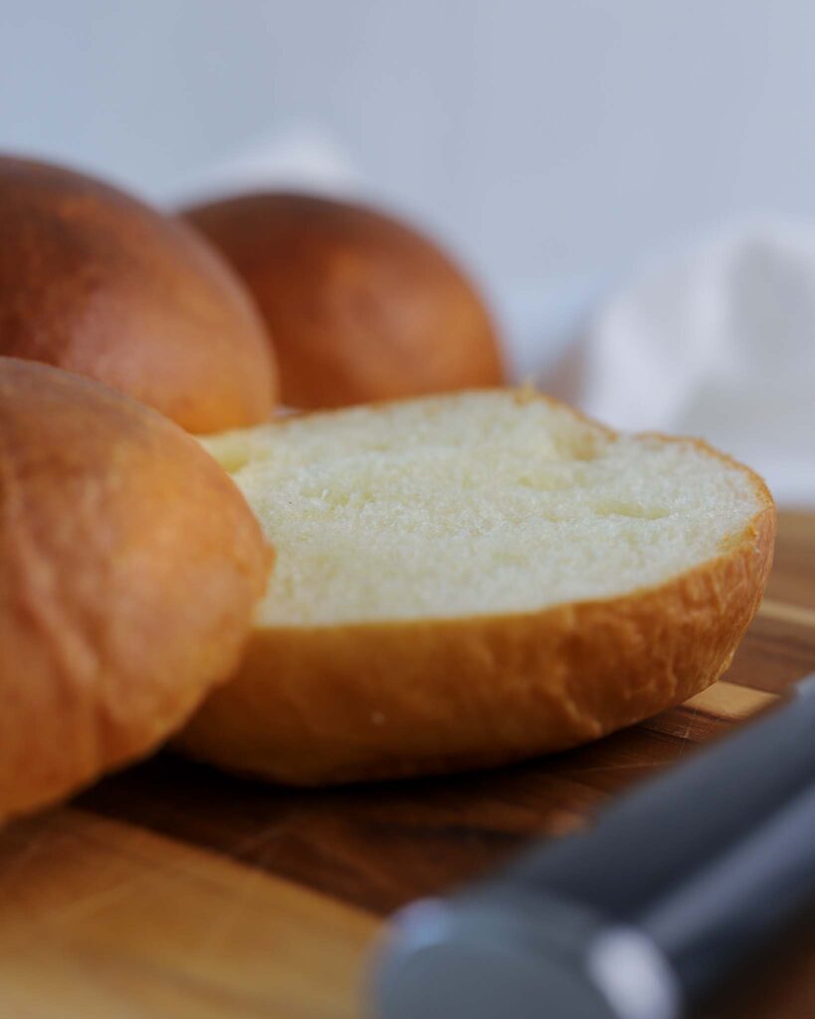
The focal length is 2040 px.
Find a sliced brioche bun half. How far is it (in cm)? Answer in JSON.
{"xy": [476, 585], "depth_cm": 26.0}
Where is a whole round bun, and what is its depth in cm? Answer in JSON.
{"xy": [353, 300], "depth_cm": 45.0}
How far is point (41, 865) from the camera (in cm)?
24.2
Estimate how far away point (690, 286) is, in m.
0.502
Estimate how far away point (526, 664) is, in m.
0.254
